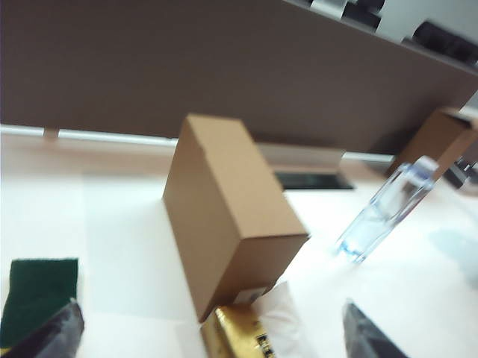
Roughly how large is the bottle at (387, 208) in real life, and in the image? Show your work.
Real size: about 23.0 cm
Edges: (346, 255), (431, 159)
Apparent size = sqrt((431 - 346)^2 + (255 - 159)^2) = 128 px
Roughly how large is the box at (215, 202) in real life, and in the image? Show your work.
Real size: about 24.7 cm
Edges: (180, 132), (258, 287)
Apparent size = sqrt((258 - 180)^2 + (287 - 132)^2) = 174 px
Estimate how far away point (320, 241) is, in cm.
66.9
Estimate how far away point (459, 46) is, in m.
2.434
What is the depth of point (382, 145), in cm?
102.9
